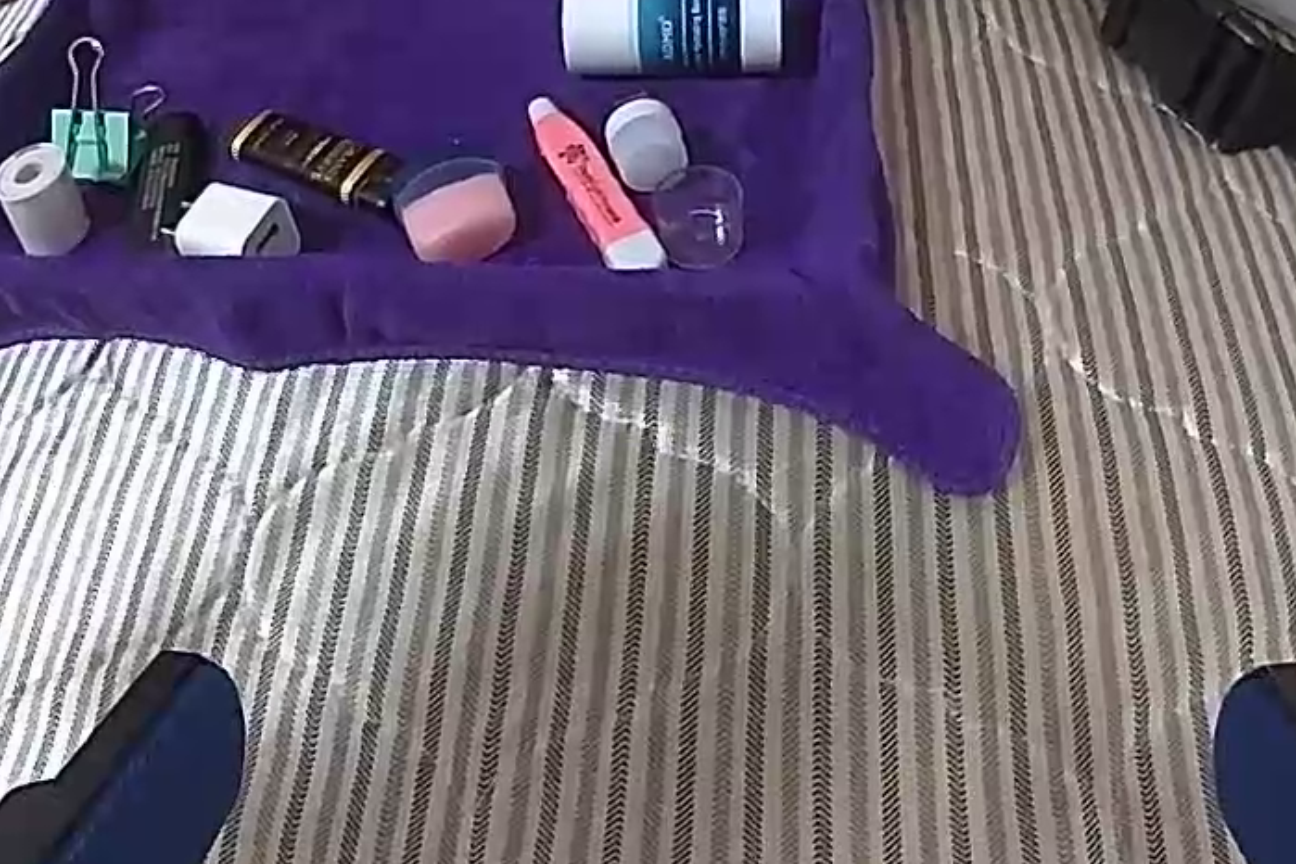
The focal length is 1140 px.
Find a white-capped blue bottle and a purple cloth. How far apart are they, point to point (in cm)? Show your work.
White-capped blue bottle: at (662, 19), depth: about 37.1 cm
Purple cloth: at (405, 19), depth: about 42.3 cm
Gap in the image plane: about 10.7 cm
Depth gap = 42.3 - 37.1 = 5.2 cm
Total distance = sqrt(gap in the image plane^2 + depth gap^2) = sqrt(10.7^2 + 5.2^2) = 11.9 cm
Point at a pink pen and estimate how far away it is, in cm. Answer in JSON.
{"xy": [610, 221], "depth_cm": 33.9}
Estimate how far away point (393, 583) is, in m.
0.29
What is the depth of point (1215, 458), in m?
0.30
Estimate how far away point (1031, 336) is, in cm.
33.0
